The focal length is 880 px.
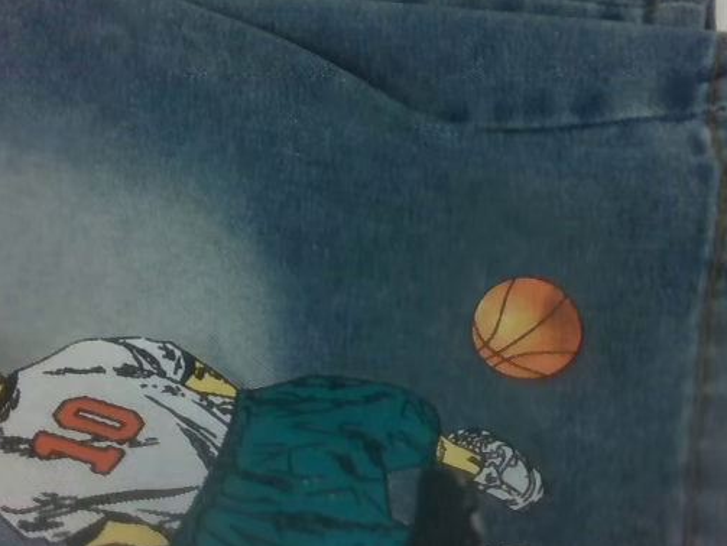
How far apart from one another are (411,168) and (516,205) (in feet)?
0.093

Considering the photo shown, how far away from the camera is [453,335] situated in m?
0.215

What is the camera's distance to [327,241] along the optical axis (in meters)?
0.219

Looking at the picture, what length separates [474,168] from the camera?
22.6 cm

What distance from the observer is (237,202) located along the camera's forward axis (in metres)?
0.221

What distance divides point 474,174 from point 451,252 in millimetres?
22

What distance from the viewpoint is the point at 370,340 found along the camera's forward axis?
0.698 feet

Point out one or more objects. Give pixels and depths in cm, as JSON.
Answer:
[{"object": "printed leg", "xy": [340, 227], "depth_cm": 22.0}]

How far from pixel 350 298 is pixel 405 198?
0.030 meters

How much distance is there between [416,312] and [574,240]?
0.142 feet

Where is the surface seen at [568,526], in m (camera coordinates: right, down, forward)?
(0.047, 0.058, 0.199)

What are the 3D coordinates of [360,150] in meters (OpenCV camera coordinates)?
(-0.001, -0.031, 0.226)

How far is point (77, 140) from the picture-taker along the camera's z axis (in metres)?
0.225

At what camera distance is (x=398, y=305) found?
216 mm

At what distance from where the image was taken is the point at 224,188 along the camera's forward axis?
0.222 m
